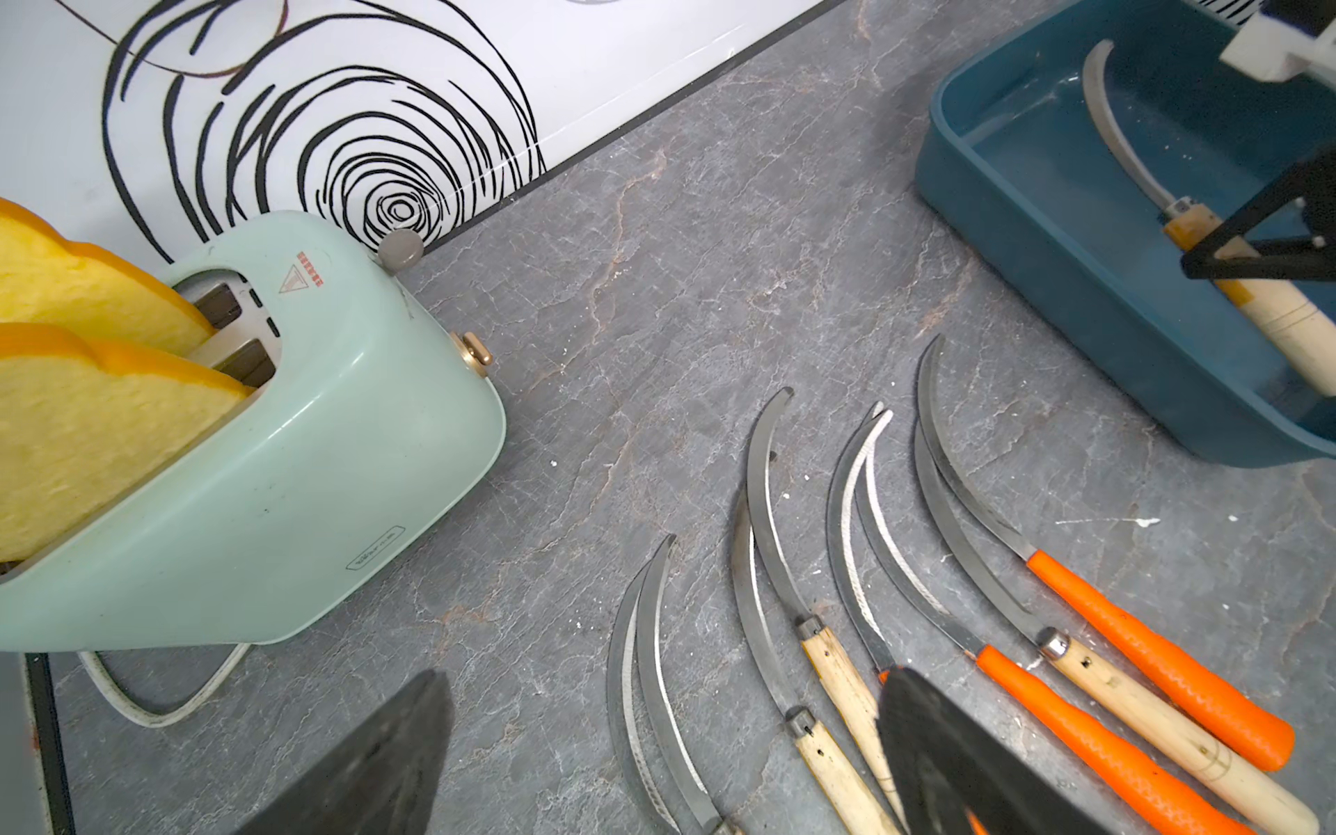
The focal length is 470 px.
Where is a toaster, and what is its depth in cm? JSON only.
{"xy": [289, 471], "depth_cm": 21.9}
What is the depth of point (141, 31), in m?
0.28
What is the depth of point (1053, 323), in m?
0.36
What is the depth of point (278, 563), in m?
0.25
